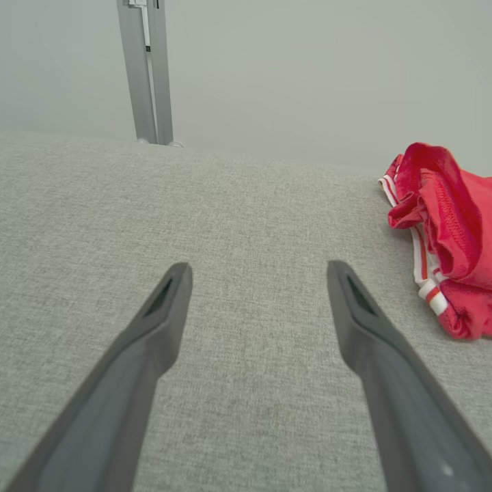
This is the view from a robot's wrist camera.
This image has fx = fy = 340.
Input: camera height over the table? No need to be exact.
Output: 145mm.
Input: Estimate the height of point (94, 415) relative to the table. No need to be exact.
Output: 81mm.
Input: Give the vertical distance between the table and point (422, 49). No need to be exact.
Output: 72mm.
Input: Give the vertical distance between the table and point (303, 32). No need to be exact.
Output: 75mm.
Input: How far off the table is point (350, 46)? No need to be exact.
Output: 64mm.
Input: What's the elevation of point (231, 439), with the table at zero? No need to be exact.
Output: 0mm.
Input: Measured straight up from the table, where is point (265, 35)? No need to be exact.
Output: 65mm.
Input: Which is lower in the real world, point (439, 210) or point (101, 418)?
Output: Point (439, 210).
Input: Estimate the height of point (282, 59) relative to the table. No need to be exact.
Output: 32mm.
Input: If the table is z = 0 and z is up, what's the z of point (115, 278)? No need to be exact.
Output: 0mm.
